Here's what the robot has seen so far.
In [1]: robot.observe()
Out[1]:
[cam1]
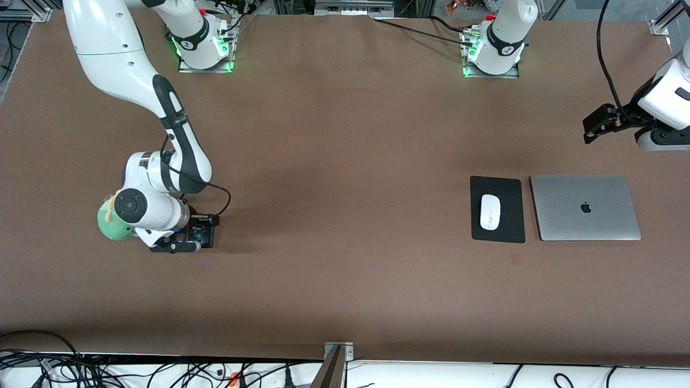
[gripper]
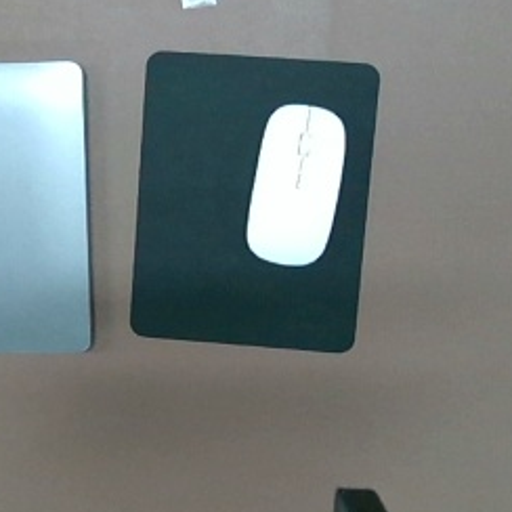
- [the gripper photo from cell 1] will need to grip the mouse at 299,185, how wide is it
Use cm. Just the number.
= 6.1
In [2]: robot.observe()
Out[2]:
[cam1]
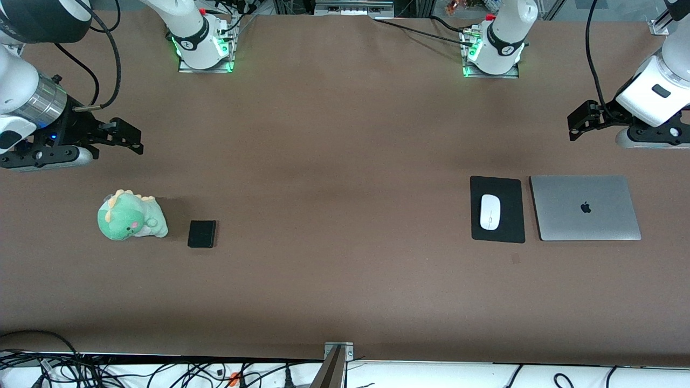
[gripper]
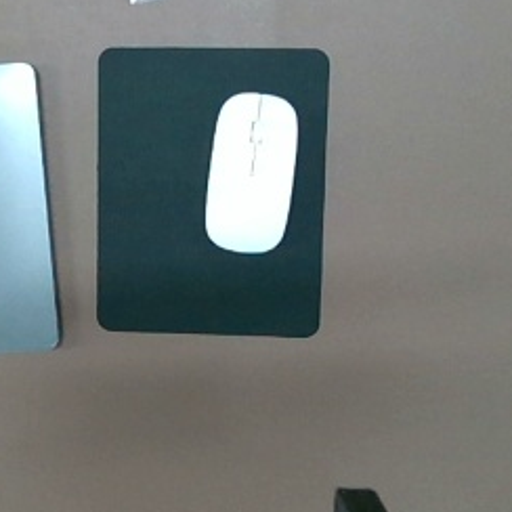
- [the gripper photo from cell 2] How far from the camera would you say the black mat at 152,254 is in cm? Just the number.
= 60.0
